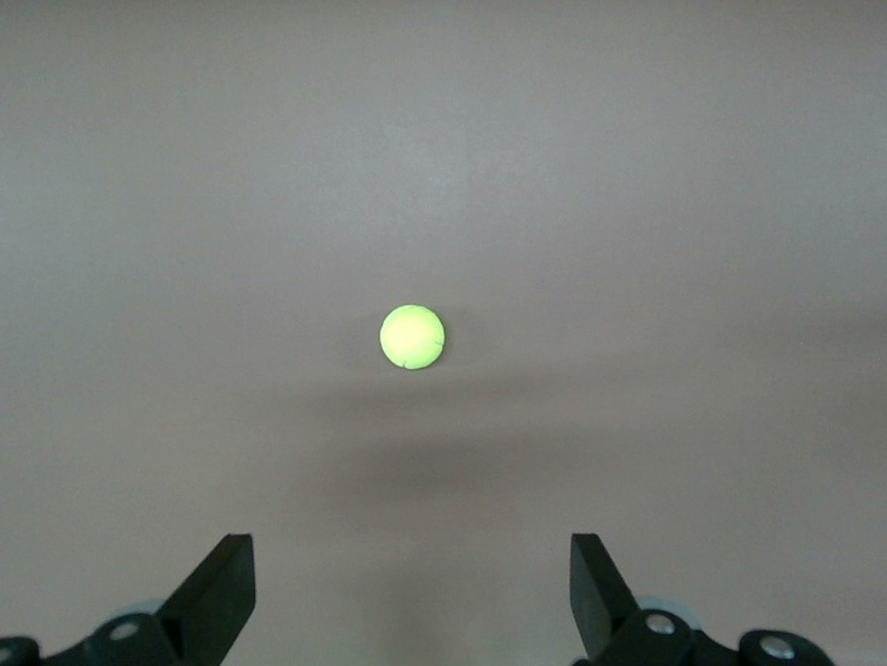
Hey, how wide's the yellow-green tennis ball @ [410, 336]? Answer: Around 6.5 cm across.
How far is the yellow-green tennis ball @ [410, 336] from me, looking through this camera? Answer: Roughly 54.2 cm.
